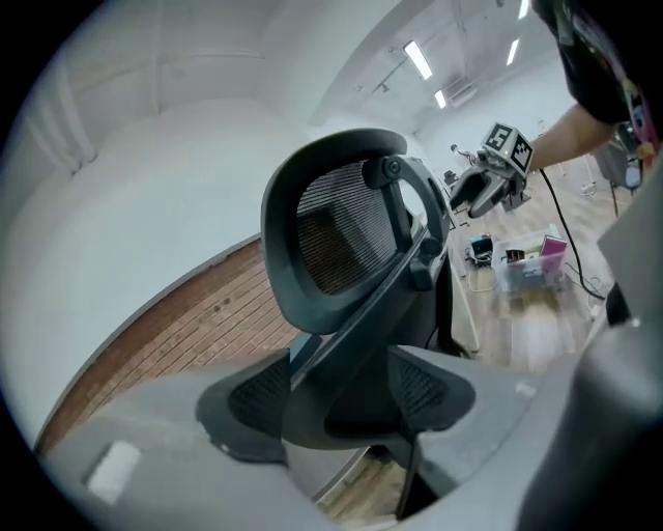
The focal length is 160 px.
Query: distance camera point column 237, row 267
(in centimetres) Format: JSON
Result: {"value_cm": 86.3}
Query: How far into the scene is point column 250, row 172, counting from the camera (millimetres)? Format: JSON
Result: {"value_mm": 908}
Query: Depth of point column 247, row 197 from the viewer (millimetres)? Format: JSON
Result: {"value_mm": 870}
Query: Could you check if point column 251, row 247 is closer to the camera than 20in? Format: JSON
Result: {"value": false}
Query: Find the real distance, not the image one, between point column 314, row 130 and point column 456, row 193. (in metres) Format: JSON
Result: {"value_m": 1.359}
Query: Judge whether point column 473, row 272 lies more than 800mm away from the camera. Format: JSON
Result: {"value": true}
